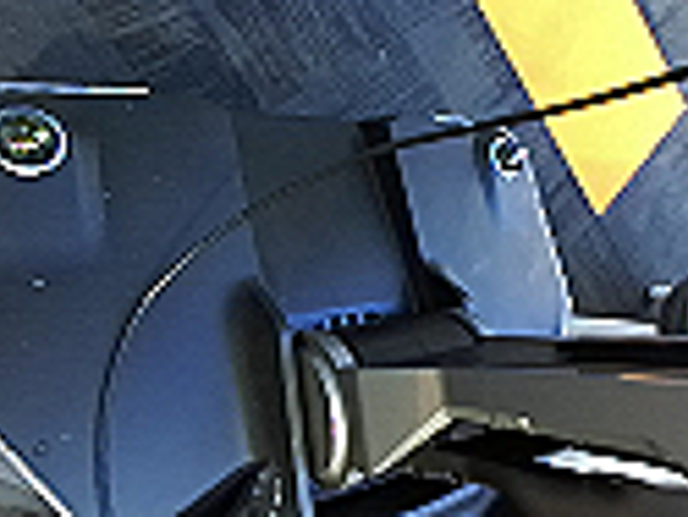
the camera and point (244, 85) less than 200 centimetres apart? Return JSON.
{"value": true}
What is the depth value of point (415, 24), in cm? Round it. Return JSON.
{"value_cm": 103}
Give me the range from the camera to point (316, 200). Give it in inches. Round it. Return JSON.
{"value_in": 21}
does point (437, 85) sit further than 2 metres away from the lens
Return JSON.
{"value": false}
